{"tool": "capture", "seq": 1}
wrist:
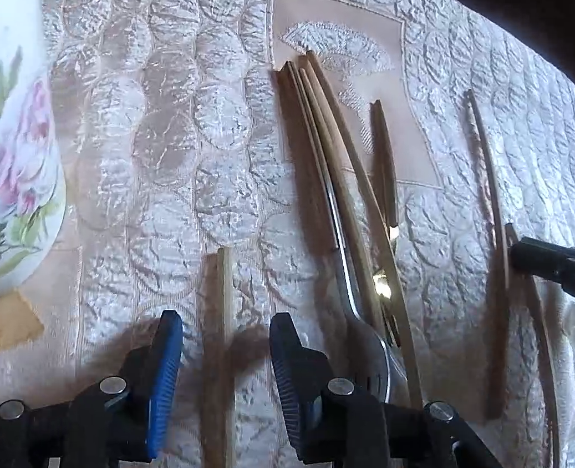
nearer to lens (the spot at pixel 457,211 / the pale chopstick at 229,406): the pale chopstick at 229,406
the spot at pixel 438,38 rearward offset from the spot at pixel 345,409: 5.7 in
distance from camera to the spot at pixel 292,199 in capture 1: 6.1 in
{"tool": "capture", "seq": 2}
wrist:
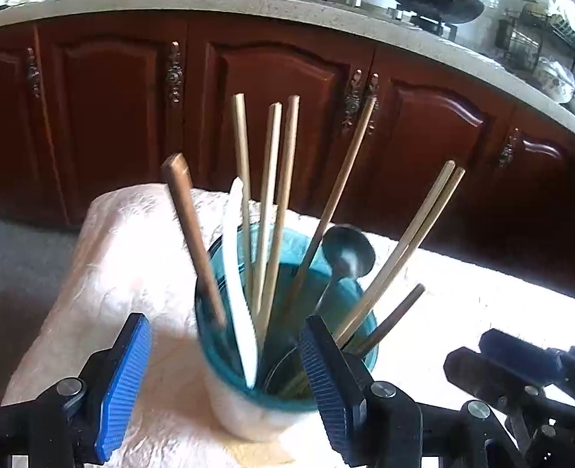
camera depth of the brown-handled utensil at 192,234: 6.2 in
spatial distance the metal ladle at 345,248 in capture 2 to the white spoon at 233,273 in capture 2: 2.9 in
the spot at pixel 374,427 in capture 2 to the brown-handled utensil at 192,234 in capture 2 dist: 4.6 in
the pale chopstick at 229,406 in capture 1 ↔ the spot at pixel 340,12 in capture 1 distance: 9.3 in
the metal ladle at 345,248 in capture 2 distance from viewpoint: 8.6 in
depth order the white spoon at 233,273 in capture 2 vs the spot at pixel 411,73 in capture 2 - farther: the spot at pixel 411,73 in capture 2
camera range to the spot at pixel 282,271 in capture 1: 5.6 in
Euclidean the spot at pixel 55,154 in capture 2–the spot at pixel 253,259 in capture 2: 34.8 in
